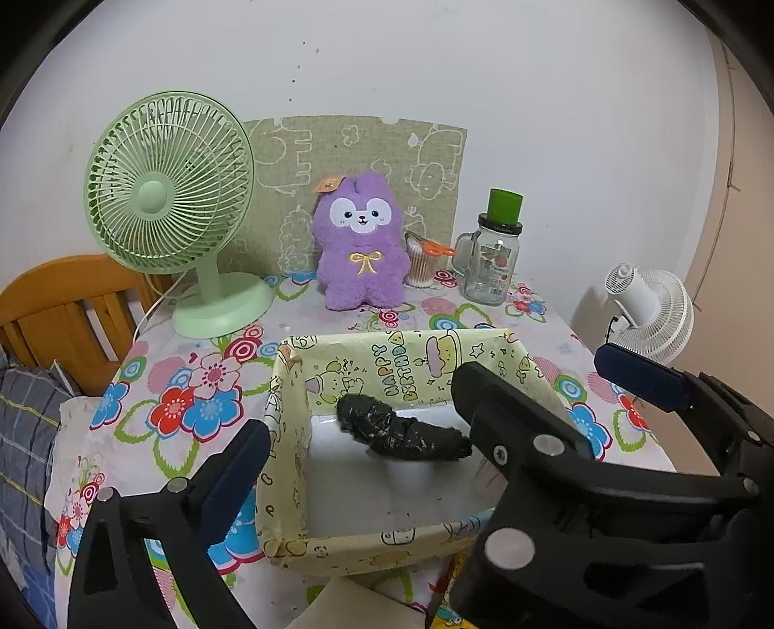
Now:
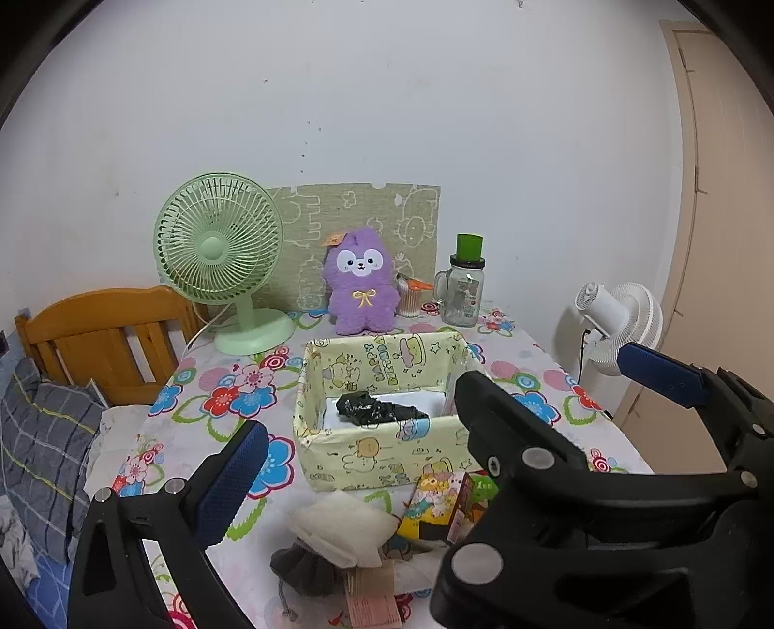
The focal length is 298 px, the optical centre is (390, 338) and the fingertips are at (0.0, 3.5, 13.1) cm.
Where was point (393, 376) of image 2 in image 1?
[412, 389]
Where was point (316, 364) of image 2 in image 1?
[295, 375]
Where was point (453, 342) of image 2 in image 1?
[502, 344]
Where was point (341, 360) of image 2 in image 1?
[334, 368]
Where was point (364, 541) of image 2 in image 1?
out of view
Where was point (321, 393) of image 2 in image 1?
[305, 411]
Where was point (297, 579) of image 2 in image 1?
out of view
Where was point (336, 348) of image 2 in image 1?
[328, 350]
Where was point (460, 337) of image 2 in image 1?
[513, 337]
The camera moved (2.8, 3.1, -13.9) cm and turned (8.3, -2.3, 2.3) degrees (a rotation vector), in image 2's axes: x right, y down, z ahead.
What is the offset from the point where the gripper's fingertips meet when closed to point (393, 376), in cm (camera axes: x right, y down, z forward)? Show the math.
Match in image 1: (412, 389)
Lens distortion: small
Corrected for the turn = (412, 389) rotated by (-8.3, 2.3, -2.3) degrees = (428, 434)
Disparity in y = 434 - 376 = 58 px
Pixels from centre = 434 - 338 = 96 px
Depth = (focal length * move down - pixels from centre * move ahead) / disparity = (298 * 3.1 - 96 * (-13.9)) / 58 = (923.8 - (-1334.4)) / 58 = 2258.2 / 58 = 38.9 cm
Right of the camera = (x - centre x) * depth / focal length = (393 - 390) * 38.9 / 298 = 0.4 cm
Down from the camera = (y - centre y) * depth / focal length = (376 - 338) * 38.9 / 298 = 5.0 cm
Offset = (right, down, depth) - fingertips = (0.4, 5.0, 38.9) - (0.0, 3.5, 13.1) = (0.4, 1.5, 25.8) cm
Between the fingers? no
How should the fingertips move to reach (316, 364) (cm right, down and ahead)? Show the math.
Match in image 1: (295, 375)
Lens distortion: small
Corrected for the turn = (295, 375) rotated by (-8.3, 2.3, -2.3) degrees = (308, 423)
Disparity in y = 423 - 364 = 59 px
Pixels from centre = 423 - 338 = 85 px
Depth = (focal length * move down - pixels from centre * move ahead) / disparity = (298 * 3.1 - 85 * (-13.9)) / 59 = (923.8 - (-1181.5)) / 59 = 2105.3 / 59 = 35.7 cm
Right of the camera: about -9.1 cm
Down from the camera: about 3.1 cm
Offset = (right, down, depth) - fingertips = (-9.1, 3.1, 35.7) - (0.0, 3.5, 13.1) = (-9.1, -0.4, 22.6) cm
Between the fingers? no
